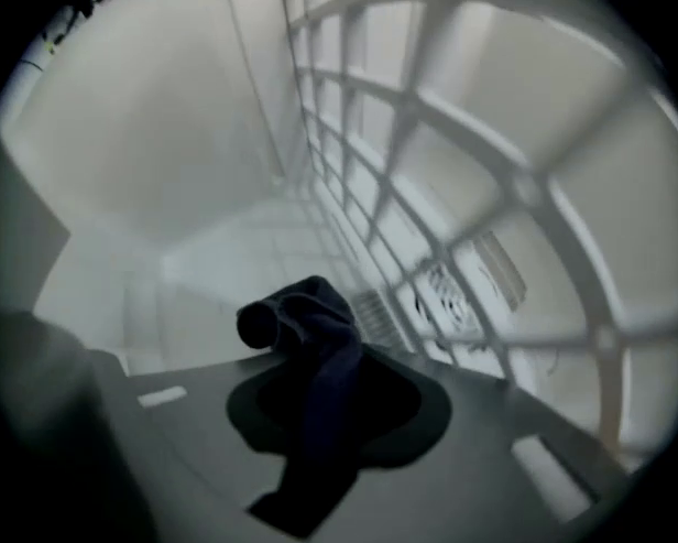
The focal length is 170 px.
The surface at (x=217, y=170) lies at a distance from the surface at (x=314, y=171) of about 3.5 inches.
The difference in camera distance, the surface at (x=480, y=191) minus the surface at (x=217, y=170), is 1.3 inches.
The surface at (x=314, y=171) has a depth from the camera of 5.8 inches.
